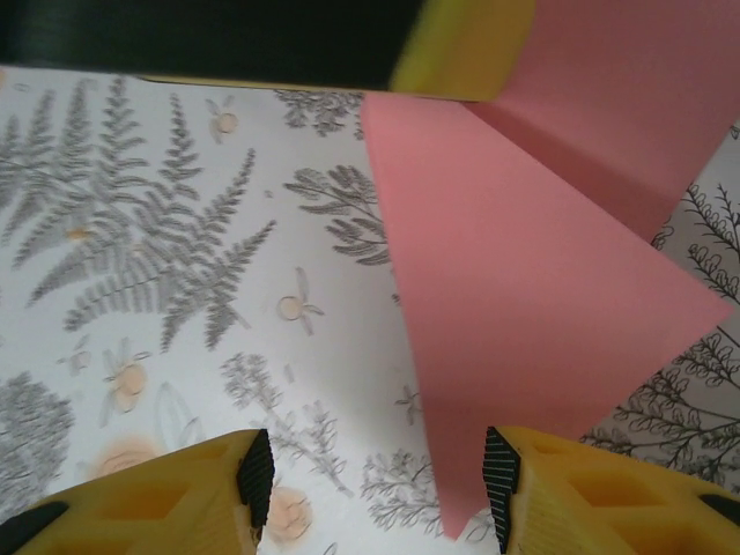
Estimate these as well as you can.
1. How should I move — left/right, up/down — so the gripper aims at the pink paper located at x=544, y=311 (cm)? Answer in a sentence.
For a straight-on approach to the pink paper located at x=544, y=311, shift the end effector 4.8 cm to the right and 0.8 cm up.
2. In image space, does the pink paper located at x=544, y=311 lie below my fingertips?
No.
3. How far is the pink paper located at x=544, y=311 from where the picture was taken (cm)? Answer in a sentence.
As far as I can tell, the pink paper located at x=544, y=311 is 12.9 cm from the camera.
